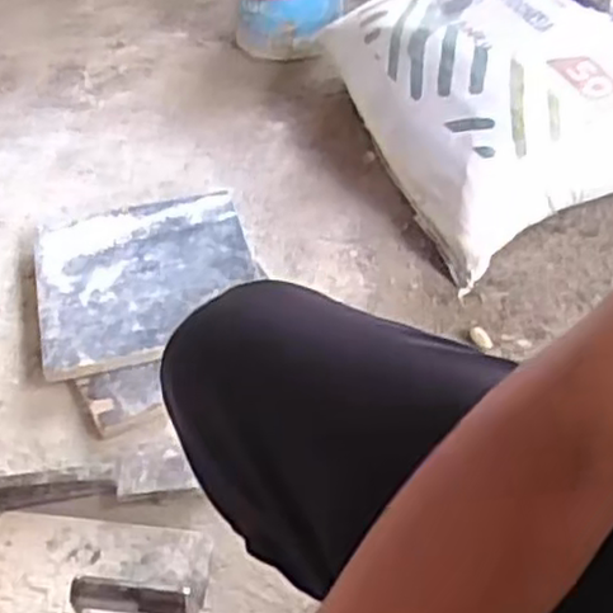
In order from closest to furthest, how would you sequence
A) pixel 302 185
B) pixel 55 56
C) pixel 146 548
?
1. pixel 146 548
2. pixel 302 185
3. pixel 55 56

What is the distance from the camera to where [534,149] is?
964mm

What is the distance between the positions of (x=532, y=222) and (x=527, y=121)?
0.405ft

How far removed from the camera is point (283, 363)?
0.49 meters

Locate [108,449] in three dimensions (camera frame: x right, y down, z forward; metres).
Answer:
(-0.193, 0.139, 0.851)

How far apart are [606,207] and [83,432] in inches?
26.45

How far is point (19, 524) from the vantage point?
0.81 metres

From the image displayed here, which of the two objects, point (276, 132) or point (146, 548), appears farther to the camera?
point (276, 132)

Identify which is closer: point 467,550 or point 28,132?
point 467,550

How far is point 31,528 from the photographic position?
31.86 inches

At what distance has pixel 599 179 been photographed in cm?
103.0

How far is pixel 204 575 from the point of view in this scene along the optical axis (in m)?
0.78

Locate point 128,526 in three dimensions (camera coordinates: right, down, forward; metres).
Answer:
(-0.164, 0.201, 0.809)

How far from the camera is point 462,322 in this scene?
978mm

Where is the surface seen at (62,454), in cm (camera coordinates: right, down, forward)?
(-23.8, 14.5, 85.3)

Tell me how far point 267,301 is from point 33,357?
0.51 meters

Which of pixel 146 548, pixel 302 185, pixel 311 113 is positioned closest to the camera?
pixel 146 548

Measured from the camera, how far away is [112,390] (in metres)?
0.89

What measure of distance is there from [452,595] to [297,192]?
775 mm

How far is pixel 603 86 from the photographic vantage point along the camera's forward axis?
969mm

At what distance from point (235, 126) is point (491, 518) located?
92.2cm

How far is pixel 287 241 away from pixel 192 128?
0.26 metres

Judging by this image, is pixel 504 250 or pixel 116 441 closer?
pixel 116 441
